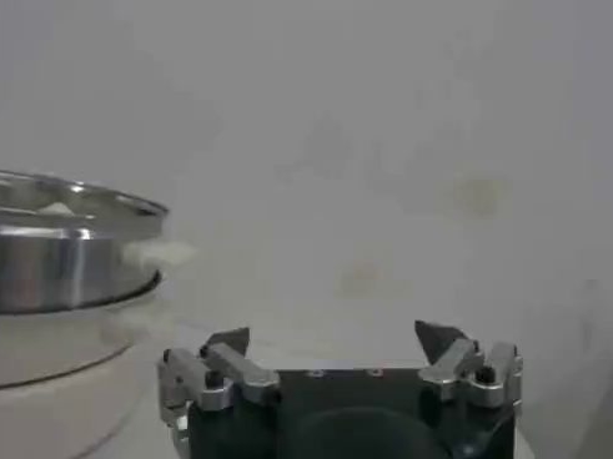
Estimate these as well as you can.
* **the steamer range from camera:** 282 mm
